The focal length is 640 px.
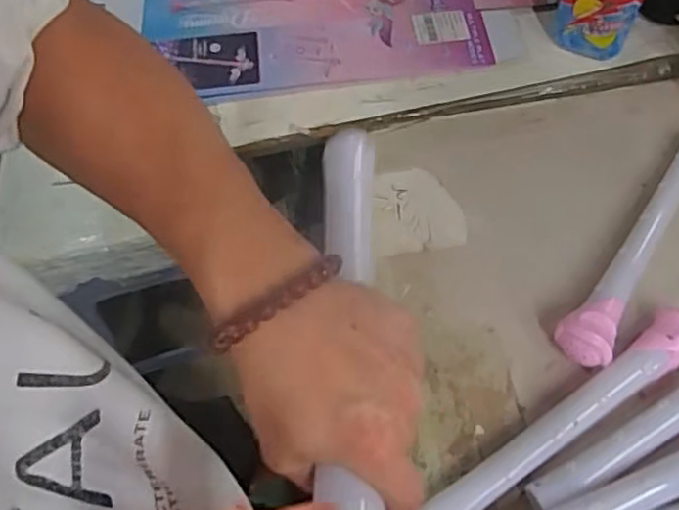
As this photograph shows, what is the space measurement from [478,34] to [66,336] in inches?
24.59

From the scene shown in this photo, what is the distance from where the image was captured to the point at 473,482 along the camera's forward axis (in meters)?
0.53

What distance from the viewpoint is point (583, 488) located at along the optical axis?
0.51 m

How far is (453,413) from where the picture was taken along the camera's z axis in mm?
578

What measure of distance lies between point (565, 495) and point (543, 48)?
1.703 feet

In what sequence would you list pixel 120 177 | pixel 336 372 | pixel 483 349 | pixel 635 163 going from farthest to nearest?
pixel 635 163, pixel 483 349, pixel 120 177, pixel 336 372

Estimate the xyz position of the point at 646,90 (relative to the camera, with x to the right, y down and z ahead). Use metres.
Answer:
(0.378, -0.202, 0.721)

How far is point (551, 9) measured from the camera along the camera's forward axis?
2.556 ft

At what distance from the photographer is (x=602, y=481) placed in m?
0.52

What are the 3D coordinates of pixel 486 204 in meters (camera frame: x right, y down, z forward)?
(0.164, -0.057, 0.680)

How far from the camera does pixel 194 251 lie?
29.7 centimetres

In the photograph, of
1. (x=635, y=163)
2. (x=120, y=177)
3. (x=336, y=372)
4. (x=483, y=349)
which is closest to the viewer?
(x=336, y=372)

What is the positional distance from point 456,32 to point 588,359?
433 millimetres

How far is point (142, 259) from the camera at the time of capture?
3.079 feet

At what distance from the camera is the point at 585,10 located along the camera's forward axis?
680mm

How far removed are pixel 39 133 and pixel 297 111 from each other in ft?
1.40

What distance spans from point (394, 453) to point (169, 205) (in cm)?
14.7

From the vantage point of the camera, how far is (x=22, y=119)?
12.43 inches

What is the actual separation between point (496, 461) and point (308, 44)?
1.680 feet

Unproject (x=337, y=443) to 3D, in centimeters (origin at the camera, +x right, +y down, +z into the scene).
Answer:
(0.1, 7.6, 27.6)

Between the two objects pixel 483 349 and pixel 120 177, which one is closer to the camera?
pixel 120 177

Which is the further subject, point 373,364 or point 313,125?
point 313,125

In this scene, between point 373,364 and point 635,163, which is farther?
point 635,163
